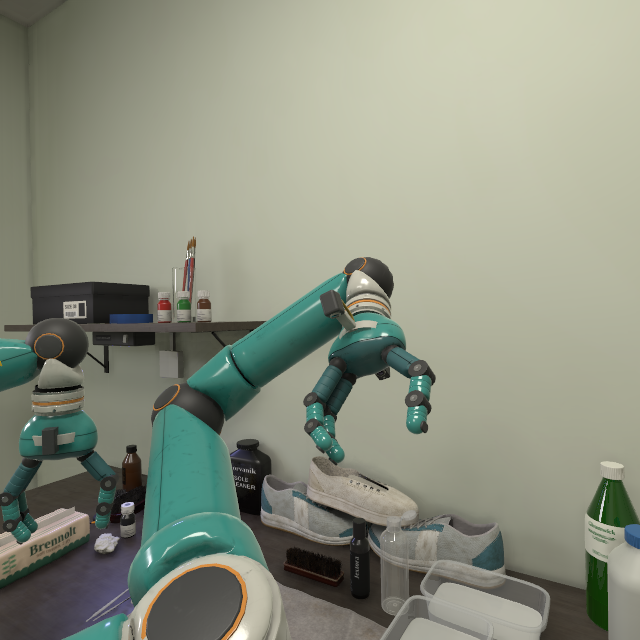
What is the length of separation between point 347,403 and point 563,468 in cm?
47.1

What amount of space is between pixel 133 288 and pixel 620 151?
1269mm

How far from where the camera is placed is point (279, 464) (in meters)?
1.17

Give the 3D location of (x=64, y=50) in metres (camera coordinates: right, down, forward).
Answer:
(-0.989, -1.043, 1.668)

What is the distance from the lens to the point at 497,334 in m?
0.88

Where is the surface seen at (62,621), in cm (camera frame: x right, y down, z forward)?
(-44.4, 52.0, 74.4)

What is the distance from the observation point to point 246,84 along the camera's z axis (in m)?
1.21

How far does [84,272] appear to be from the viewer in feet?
5.32

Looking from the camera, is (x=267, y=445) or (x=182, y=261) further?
(x=182, y=261)

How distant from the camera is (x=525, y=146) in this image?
33.59 inches

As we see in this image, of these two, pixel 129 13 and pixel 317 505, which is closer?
pixel 317 505

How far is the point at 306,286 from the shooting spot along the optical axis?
1119mm

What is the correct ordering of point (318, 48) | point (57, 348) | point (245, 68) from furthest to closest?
1. point (245, 68)
2. point (318, 48)
3. point (57, 348)

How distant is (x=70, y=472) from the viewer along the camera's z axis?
168.8cm

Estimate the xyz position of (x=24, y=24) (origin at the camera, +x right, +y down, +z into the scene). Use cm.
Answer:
(-122.3, -122.3, 178.3)

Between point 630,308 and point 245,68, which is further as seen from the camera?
point 245,68

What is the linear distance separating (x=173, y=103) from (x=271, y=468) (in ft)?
3.78

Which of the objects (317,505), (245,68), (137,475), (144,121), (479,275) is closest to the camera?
(479,275)

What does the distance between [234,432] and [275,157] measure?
781 millimetres

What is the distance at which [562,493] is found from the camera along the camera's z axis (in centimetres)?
82.9

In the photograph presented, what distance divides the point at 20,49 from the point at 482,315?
211.7cm

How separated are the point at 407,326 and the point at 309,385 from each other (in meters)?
0.31

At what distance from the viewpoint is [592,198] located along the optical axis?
0.80 metres
